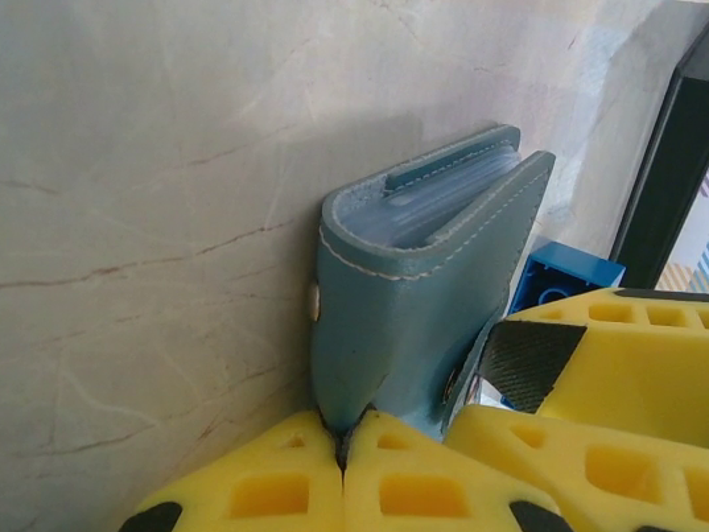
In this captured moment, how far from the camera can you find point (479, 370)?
133mm

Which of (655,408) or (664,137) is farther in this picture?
(664,137)

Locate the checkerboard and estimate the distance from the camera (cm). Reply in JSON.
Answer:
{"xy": [684, 130], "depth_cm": 37.6}

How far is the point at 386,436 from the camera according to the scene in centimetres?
8.2

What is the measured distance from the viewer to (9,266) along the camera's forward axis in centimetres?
4.5

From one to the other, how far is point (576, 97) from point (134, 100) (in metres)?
0.166

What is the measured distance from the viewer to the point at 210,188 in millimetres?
60

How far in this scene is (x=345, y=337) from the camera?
7.7 cm

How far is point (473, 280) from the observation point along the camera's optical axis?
3.98 inches

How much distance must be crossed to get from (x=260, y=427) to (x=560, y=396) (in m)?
0.077

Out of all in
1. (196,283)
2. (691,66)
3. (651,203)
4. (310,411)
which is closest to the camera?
(196,283)

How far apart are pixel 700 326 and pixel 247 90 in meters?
0.114

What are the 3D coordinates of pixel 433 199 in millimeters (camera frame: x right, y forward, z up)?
(14, 94, 12)

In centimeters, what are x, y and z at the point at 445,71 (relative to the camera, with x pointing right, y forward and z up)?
(1.7, 9.5, 3.6)

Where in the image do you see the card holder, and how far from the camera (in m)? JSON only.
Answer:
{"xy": [413, 288], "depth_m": 0.074}

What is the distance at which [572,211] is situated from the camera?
24.9 cm

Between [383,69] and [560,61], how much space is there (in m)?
0.092

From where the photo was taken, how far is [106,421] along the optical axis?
61mm

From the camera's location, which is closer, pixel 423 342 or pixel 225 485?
pixel 225 485

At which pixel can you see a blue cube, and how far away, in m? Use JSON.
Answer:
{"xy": [569, 277], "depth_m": 0.203}
